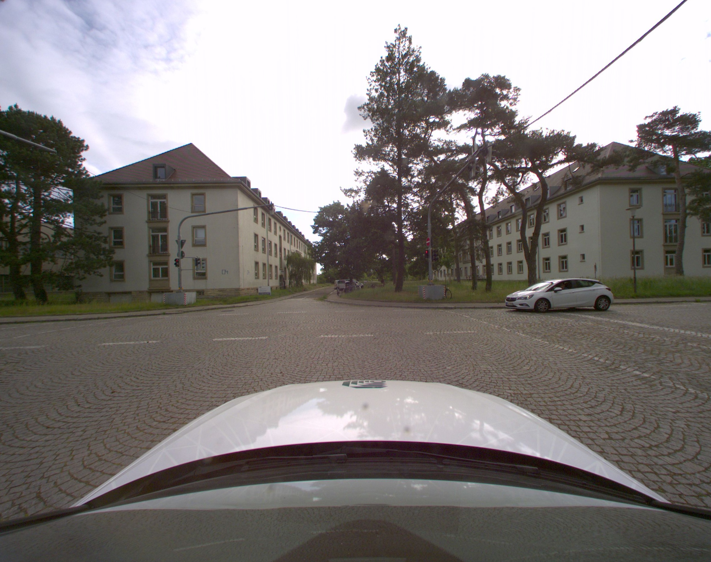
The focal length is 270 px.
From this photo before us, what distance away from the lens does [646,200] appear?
30011 mm

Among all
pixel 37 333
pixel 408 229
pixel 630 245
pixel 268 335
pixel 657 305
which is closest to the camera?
pixel 268 335

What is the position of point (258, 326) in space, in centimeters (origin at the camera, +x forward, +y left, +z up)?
(925, 354, -163)

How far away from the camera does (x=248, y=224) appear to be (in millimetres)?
31149

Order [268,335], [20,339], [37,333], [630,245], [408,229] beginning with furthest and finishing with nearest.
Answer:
[630,245] → [408,229] → [37,333] → [20,339] → [268,335]

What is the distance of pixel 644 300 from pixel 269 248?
3873 centimetres

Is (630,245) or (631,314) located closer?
(631,314)

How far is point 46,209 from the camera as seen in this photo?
71.6 ft

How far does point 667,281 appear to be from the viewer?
58.1 feet

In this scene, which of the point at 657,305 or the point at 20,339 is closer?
the point at 20,339

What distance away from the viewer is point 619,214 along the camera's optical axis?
2985 cm

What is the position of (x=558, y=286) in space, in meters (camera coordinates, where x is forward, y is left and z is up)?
(11.63, -8.67, -0.28)

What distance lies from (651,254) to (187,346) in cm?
4401

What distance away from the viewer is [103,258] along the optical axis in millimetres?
25475

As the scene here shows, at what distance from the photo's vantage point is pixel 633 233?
97.9ft

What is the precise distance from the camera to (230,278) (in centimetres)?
2810

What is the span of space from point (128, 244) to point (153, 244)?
7.19 ft

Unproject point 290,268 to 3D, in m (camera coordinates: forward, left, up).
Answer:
(52.57, 13.80, 2.15)

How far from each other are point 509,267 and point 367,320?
45728 millimetres

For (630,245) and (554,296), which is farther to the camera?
(630,245)

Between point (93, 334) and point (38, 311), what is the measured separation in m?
11.9

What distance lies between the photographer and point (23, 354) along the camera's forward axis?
21.2 feet

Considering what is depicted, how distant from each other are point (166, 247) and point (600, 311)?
38551mm
